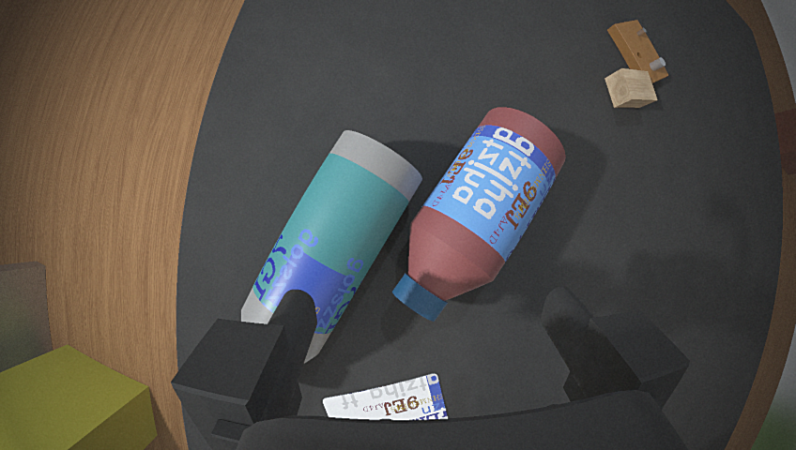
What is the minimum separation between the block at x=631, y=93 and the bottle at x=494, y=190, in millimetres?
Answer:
116
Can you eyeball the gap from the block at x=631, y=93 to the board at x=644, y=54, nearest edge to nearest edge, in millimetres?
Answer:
8
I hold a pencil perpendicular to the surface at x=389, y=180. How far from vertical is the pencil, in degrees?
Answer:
25
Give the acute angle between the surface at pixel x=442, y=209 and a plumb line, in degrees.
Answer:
41
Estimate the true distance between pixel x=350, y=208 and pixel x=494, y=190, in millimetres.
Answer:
72
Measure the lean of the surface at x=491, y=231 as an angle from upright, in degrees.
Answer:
84
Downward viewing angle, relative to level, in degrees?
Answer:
85
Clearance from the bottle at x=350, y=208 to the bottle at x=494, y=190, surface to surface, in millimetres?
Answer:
7
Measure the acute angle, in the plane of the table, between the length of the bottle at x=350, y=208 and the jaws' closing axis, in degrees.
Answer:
59
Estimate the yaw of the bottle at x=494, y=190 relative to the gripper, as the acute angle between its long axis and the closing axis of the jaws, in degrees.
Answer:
55
